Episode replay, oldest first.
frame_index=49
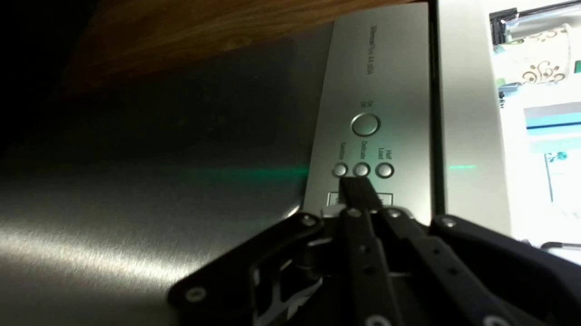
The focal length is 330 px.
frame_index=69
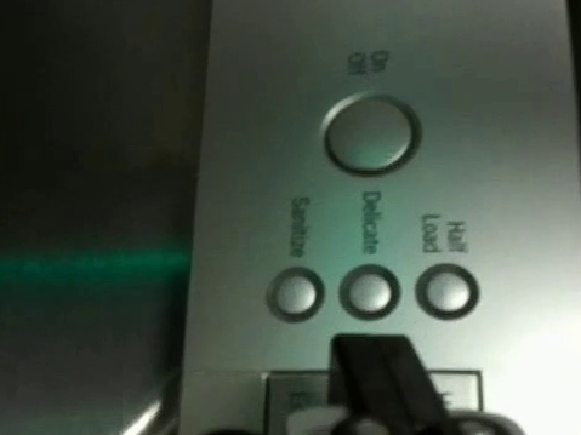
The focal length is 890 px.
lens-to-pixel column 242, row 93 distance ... 23 cm
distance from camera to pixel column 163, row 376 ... 21 cm
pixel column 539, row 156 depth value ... 21 cm
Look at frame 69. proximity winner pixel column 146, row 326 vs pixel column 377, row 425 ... Pixel column 377, row 425
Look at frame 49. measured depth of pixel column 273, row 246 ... 11 cm
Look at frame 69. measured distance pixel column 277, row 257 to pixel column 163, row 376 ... 4 cm
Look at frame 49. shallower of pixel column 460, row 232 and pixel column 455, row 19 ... Pixel column 460, row 232
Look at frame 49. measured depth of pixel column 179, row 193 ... 34 cm
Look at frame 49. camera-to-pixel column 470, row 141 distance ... 24 cm
